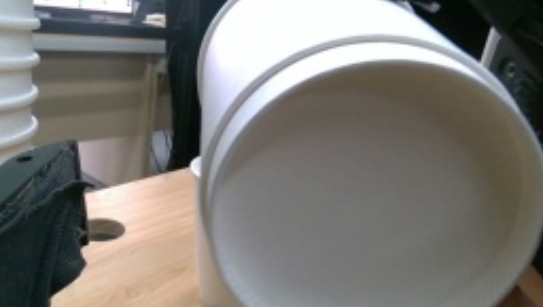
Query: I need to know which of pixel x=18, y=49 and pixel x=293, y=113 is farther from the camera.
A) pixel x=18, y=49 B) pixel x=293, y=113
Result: A)
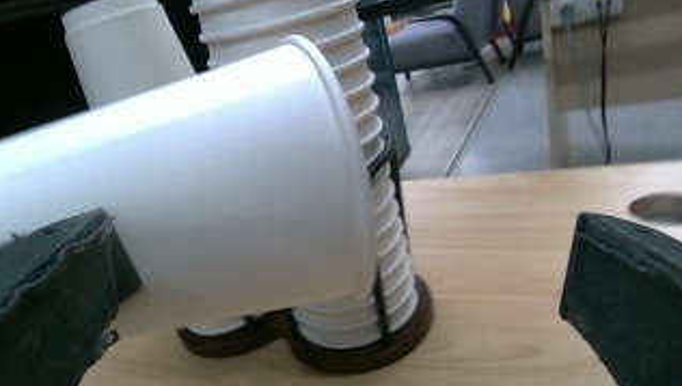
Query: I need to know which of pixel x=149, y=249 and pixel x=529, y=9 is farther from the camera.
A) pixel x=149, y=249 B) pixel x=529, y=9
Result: B)
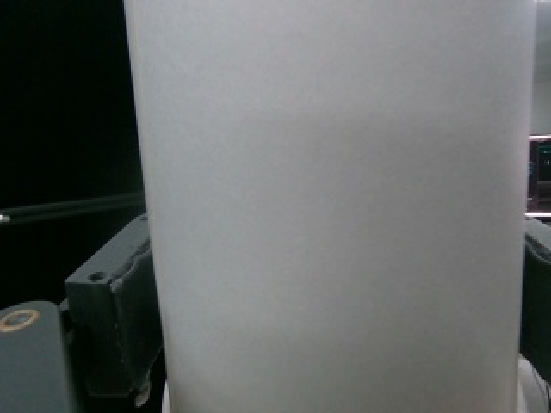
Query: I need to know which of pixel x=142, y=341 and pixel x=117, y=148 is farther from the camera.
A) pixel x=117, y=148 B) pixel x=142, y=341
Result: A)
